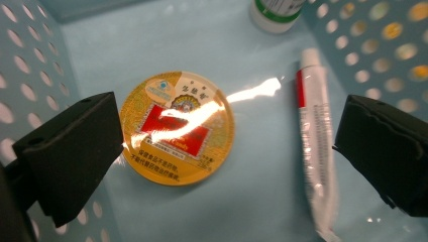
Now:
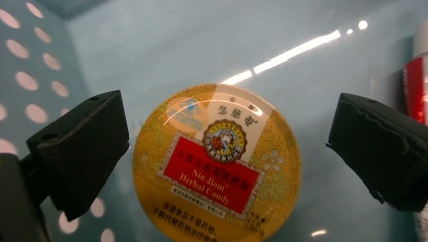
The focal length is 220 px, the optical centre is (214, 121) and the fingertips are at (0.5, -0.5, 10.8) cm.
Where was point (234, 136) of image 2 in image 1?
[192, 105]
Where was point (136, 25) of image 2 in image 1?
[120, 34]
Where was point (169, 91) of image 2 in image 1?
[147, 75]
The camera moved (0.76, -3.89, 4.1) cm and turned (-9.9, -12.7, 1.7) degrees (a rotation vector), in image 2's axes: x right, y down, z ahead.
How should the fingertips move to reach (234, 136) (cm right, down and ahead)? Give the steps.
Same point in image 1: (192, 105)
Lens distortion: small
Corrected for the turn = (192, 105) rotated by (9.9, 12.7, -1.7) degrees = (240, 66)
Shift in y = 66 - 136 = -70 px
Pixels from centre = 66 - 121 = -55 px
Depth = (focal length * move down - pixels from centre * move ahead) / shift = (220 * (-3.89) - (-55) * 4.1) / (-70) = (-855.8 - (-225.5)) / (-70) = -630.3 / (-70) = 9.0 cm
Right of the camera = (x - centre x) * depth / focal length = (234 - 214) * 9.0 / 220 = 0.8 cm
Down from the camera = (y - centre y) * depth / focal length = (136 - 121) * 9.0 / 220 = 0.6 cm
From the fingertips = (right, down, depth) - fingertips = (0.8, 0.6, 9.0) - (0.5, -0.5, 10.8) = (0.3, 1.1, -1.8) cm
Between the fingers? yes
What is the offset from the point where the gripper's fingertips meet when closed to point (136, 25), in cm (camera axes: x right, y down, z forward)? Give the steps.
Same point in image 1: (120, 34)
Lens distortion: small
Corrected for the turn = (120, 34) rotated by (9.9, 12.7, -1.7) degrees = (165, -3)
Shift in x = 165 - 136 = 29 px
Pixels from centre = 165 - 214 = -49 px
Depth = (focal length * move right - pixels from centre * move ahead) / shift = (220 * 0.76 - (-49) * 4.1) / 29 = (167.2 - (-200.9)) / 29 = 368.1 / 29 = 12.7 cm
Right of the camera = (x - centre x) * depth / focal length = (136 - 214) * 12.7 / 220 = -4.5 cm
Down from the camera = (y - centre y) * depth / focal length = (25 - 121) * 12.7 / 220 = -5.5 cm
From the fingertips = (right, down, depth) - fingertips = (-4.5, -5.5, 12.7) - (0.5, -0.5, 10.8) = (-5.0, -5.0, 1.9) cm
Between the fingers? no
